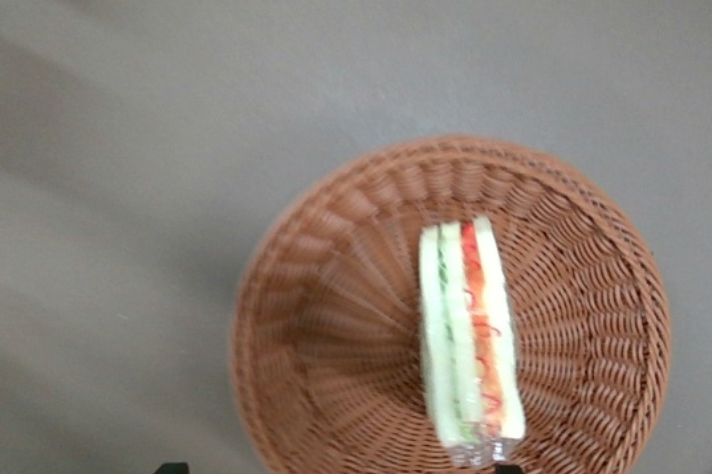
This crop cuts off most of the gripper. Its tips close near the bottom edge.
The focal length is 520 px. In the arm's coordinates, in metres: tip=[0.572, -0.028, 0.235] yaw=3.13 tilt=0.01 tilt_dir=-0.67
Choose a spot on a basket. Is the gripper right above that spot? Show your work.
Basket: pixel (354, 340)
Where the gripper would land: (368, 330)
Gap right in the image ≈ -0.011 m
Gap up in the image ≈ -0.008 m
Image right, in the arm's axes = (cos(yaw), sin(yaw)) = (cos(3.13), sin(3.13)) = (-1.000, 0.012)
Image up, in the arm's axes = (-sin(yaw), cos(yaw)) = (-0.012, -1.000)
Move = gap right × image right + gap up × image up = -0.011 × (-1.000, 0.012) + (-0.008) × (-0.012, -1.000) = (0.011, 0.008) m
Goal = tip + move = (0.572, -0.028) + (0.011, 0.008) = (0.583, -0.020) m
Distance to move = √(0.011² + 0.008²) = 0.014 m
Lined up (within 0.02 m)? 0.014 < 0.02, so yes
